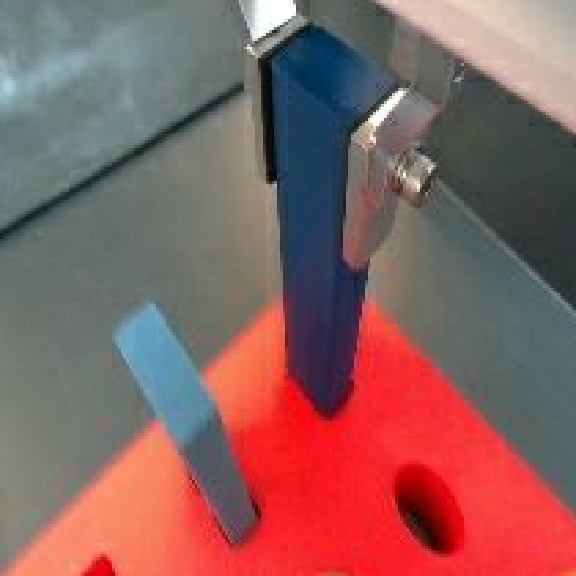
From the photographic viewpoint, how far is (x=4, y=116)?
36.5 cm

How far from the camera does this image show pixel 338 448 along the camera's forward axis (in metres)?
0.223

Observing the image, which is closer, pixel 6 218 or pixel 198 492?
pixel 198 492

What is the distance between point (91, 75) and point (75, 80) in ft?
0.047

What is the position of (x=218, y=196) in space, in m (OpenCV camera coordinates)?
(-0.061, -0.061, 0.377)

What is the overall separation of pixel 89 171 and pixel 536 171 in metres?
0.370

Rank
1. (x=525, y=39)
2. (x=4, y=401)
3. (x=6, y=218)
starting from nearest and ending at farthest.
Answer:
(x=525, y=39), (x=4, y=401), (x=6, y=218)

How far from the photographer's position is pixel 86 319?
328 mm

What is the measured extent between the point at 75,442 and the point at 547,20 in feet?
1.004

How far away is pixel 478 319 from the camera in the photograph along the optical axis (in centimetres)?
30.8

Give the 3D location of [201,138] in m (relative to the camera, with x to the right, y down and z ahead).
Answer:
(-0.083, -0.108, 0.413)

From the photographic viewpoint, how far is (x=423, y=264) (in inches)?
13.08

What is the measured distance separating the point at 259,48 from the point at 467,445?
179 millimetres

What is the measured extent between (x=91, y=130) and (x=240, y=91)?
146 millimetres

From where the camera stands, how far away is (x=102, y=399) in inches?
11.76

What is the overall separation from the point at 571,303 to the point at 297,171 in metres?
0.263

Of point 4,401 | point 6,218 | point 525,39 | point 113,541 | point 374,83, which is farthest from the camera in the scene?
point 6,218

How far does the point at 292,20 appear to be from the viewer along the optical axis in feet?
0.440

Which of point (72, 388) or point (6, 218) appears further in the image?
point (6, 218)

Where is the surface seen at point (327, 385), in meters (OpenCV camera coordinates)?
(0.020, 0.036, 0.212)

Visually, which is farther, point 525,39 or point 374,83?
point 374,83

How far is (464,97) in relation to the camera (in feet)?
1.079

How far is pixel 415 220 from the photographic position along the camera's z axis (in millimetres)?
353
